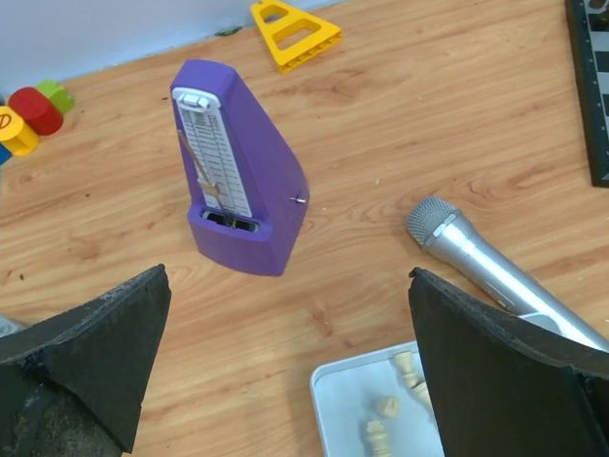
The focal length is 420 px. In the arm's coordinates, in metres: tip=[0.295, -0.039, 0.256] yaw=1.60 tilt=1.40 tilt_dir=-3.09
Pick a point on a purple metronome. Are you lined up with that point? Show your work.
Purple metronome: at (237, 170)
Going straight down, the gripper lands at: (329, 384)
Offset right in the picture ~ -0.054 m
Offset up in the picture ~ 0.132 m
Picture right, in the arm's axes = (cos(yaw), sin(yaw)) = (cos(1.60), sin(1.60)) = (-0.029, 1.000)
Picture up, in the arm's axes = (-sin(yaw), cos(yaw)) = (-1.000, -0.029)
Move = offset right * picture right + offset up * picture up = -0.054 * (-0.029, 1.000) + 0.132 * (-1.000, -0.029) = (-0.130, -0.058) m
Goal = tip + move = (0.295, -0.039) + (-0.130, -0.058) = (0.165, -0.097) m
Distance to move = sqrt((-0.130)**2 + (-0.058)**2) = 0.142 m
Lined up (within 0.02 m)? 0.142 >= 0.02, so no
